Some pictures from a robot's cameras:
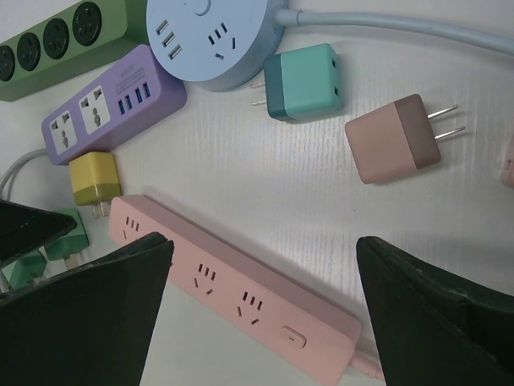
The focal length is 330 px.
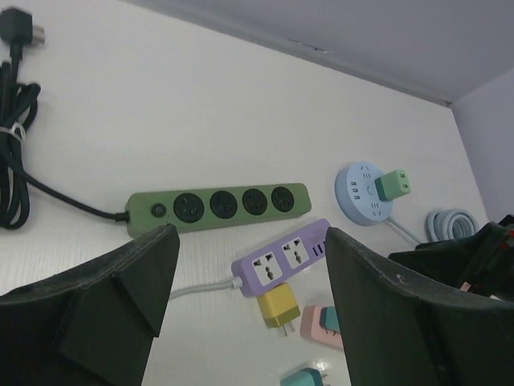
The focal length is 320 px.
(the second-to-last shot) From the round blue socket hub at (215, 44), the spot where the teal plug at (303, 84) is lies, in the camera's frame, 6.0 centimeters right, 3.7 centimeters down and 2.4 centimeters back.
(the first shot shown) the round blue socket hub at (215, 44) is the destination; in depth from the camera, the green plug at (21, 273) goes closer
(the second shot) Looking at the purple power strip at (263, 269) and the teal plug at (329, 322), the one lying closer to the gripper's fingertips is the purple power strip.
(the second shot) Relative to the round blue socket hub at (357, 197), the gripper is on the left.
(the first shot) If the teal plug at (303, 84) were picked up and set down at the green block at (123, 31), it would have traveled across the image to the left.
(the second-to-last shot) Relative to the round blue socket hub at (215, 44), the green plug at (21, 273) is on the left in the image.
